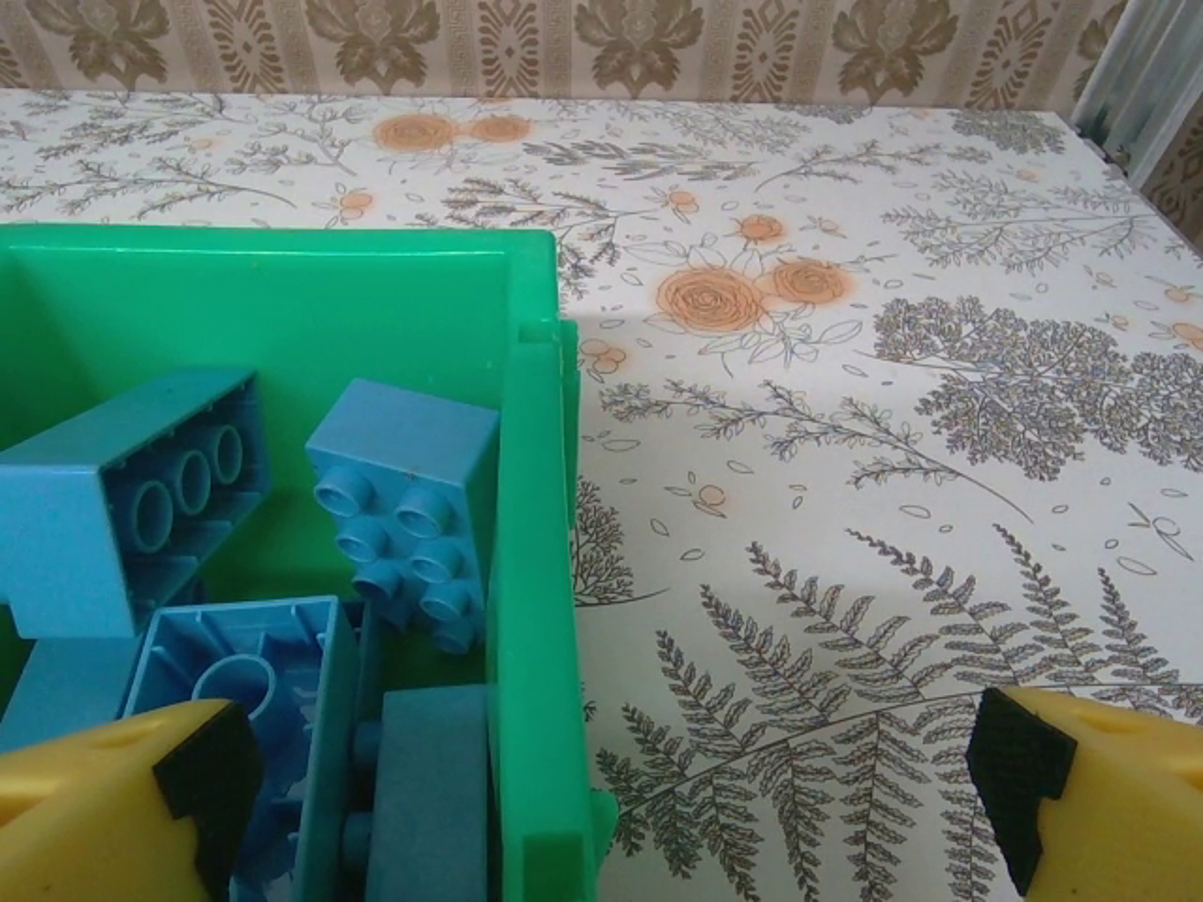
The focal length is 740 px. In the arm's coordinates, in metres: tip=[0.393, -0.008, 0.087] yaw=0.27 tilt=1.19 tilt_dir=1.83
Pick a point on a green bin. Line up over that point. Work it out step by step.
Green bin: at (536, 621)
Going straight down, the gripper lands at: (603, 877)
Gap right in the image ≈ -0.010 m
Gap up in the image ≈ 0.011 m
Image right, in the arm's axes = (cos(yaw), sin(yaw)) = (cos(0.27), sin(0.27)) = (0.964, 0.267)
Image up, in the arm's axes = (-sin(yaw), cos(yaw)) = (-0.267, 0.964)
Move = gap right × image right + gap up × image up = -0.010 × (0.964, 0.267) + 0.011 × (-0.267, 0.964) = (-0.013, 0.008) m
New position = tip + move = (0.393, -0.008) + (-0.013, 0.008) = (0.380, 0.000) m
Length of the move = √((-0.013)² + 0.008²) = 0.015 m
Lined up already (within 0.02 m)? 0.015 < 0.02, so yes
